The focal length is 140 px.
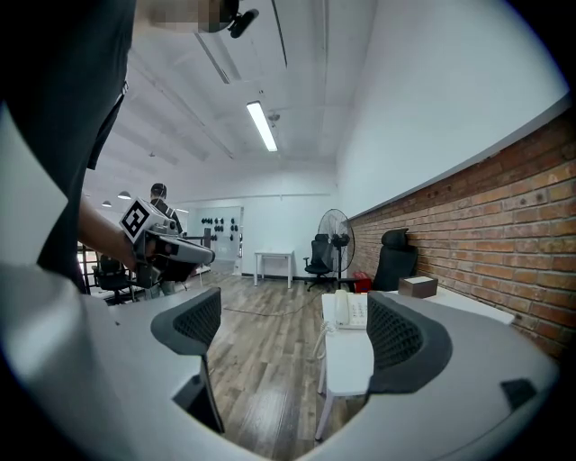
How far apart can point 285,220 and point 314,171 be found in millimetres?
1425

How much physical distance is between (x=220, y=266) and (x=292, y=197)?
11.102ft

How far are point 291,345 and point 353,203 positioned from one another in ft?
6.976

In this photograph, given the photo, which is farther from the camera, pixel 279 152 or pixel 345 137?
pixel 279 152

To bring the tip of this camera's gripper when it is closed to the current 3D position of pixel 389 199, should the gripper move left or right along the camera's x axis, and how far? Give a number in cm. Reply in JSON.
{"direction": "right", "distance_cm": 93.0}

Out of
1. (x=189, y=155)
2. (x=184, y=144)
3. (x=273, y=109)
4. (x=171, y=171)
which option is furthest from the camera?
(x=171, y=171)

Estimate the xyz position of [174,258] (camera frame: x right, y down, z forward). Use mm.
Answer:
(-201, 55, 196)

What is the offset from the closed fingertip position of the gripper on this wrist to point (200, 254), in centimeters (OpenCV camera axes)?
(-15.2, -0.4, 11.2)

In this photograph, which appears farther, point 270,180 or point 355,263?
point 270,180

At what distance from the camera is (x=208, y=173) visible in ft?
12.767

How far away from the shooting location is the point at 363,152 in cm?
153.8

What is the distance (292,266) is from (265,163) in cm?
281.1

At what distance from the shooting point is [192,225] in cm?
602.3

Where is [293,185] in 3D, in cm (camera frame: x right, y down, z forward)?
(12.5, -106.1, 335.0)

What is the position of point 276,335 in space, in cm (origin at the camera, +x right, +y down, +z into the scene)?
(-13.2, 118.1, 126.4)

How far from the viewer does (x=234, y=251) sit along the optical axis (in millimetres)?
5543

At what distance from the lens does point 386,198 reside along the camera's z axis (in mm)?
1126

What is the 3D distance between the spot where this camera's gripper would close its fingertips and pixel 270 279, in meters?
3.415

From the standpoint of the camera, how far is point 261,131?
2.045m

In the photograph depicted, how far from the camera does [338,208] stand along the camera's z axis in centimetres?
311.0

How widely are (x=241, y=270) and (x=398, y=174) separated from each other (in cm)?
373.1

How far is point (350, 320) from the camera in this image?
1.383 ft

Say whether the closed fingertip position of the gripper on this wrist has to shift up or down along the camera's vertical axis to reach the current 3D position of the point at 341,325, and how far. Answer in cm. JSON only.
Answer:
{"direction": "down", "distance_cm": 29.7}

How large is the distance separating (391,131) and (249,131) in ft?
8.892

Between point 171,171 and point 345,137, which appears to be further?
point 171,171

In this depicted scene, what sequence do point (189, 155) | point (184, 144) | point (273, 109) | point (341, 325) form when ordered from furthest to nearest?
point (189, 155), point (184, 144), point (273, 109), point (341, 325)

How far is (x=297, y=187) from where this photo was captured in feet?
10.915
